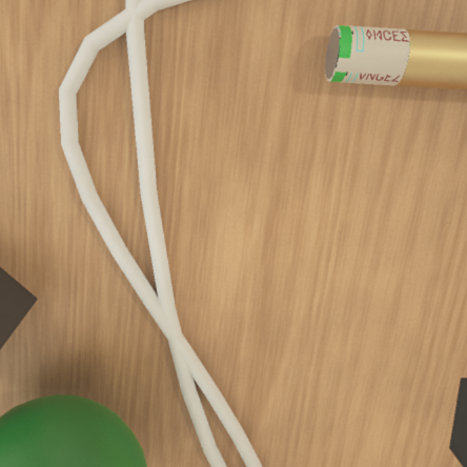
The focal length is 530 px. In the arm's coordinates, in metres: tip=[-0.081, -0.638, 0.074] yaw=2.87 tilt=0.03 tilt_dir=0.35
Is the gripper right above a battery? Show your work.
Battery: pixel (429, 59)
Spot straight below the gripper: (198, 233)
Error right in the image ≈ 0.076 m
Error up in the image ≈ 0.065 m
Image right, in the arm's axes = (cos(yaw), sin(yaw)) = (cos(2.87), sin(2.87)) = (-0.963, 0.268)
Image up, in the arm's axes = (-sin(yaw), cos(yaw)) = (-0.268, -0.963)
Move = error right × image right + error up × image up = 0.076 × (-0.963, 0.268) + 0.065 × (-0.268, -0.963) = (-0.091, -0.042) m
Target = tip + move = (-0.081, -0.638) + (-0.091, -0.042) = (-0.172, -0.680) m
Length of the move = √((-0.091)² + (-0.042)²) = 0.100 m
Lined up (within 0.02 m)? 0.100 ≥ 0.02, so no
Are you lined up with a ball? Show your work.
Ball: pixel (56, 454)
Spot straight below the gripper: (198, 233)
Error right in the image ≈ -0.048 m
Error up in the image ≈ -0.062 m
Image right, in the arm's axes = (cos(yaw), sin(yaw)) = (cos(2.87), sin(2.87)) = (-0.963, 0.268)
Image up, in the arm's axes = (-sin(yaw), cos(yaw)) = (-0.268, -0.963)
Move = error right × image right + error up × image up = -0.048 × (-0.963, 0.268) + (-0.062) × (-0.268, -0.963) = (0.063, 0.047) m
Target = tip + move = (-0.081, -0.638) + (0.063, 0.047) = (-0.018, -0.591) m
Length of the move = √(0.063² + 0.047²) = 0.079 m
Lined up (within 0.02 m)? 0.079 ≥ 0.02, so no
